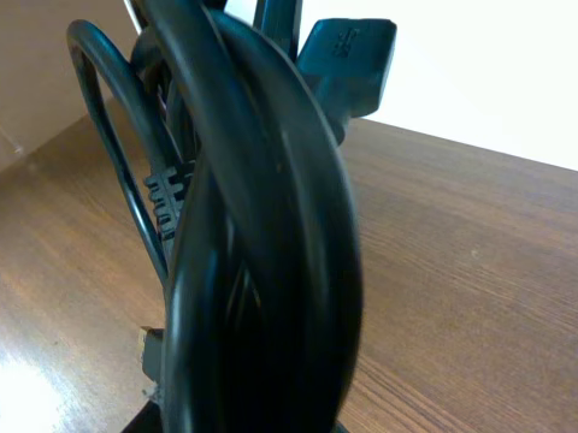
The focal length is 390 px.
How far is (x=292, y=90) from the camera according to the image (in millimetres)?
61

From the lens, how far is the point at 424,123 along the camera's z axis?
0.663 metres

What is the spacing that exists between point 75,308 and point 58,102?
0.587m

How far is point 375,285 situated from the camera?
49.6 cm

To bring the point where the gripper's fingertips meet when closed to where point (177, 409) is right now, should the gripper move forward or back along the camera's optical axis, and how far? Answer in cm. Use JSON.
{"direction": "back", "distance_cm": 3.7}

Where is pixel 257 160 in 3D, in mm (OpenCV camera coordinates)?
(-5, -9, 60)

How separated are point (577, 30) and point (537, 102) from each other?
95 mm

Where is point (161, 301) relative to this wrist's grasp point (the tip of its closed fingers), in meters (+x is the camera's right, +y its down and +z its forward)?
(-0.165, 0.083, 0.431)

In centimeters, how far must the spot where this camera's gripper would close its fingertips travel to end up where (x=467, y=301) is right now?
43.1

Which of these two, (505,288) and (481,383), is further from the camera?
(505,288)

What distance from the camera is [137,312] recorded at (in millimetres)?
519

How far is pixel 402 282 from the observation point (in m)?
0.493

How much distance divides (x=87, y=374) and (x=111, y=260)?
0.601 feet

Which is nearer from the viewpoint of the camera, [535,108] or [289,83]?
[289,83]

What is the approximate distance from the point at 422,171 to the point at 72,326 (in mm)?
558

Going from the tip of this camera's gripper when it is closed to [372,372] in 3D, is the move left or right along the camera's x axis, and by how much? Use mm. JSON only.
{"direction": "right", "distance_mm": 98}

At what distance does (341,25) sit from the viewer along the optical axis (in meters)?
0.110

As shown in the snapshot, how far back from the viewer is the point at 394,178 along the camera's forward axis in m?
0.614

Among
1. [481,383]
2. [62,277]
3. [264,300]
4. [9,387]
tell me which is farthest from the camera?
[62,277]

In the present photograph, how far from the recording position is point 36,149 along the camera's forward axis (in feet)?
2.844

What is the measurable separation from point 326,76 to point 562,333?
1.480 feet

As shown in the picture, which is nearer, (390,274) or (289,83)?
(289,83)

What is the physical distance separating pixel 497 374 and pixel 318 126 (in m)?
0.436

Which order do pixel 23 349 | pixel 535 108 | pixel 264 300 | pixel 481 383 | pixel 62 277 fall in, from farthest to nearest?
pixel 62 277
pixel 535 108
pixel 23 349
pixel 481 383
pixel 264 300

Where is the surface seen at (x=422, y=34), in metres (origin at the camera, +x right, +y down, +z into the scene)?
(0.185, -0.256, 0.565)

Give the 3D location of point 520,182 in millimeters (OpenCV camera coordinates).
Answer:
(317, -47, 571)

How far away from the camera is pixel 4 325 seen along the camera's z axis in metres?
0.535
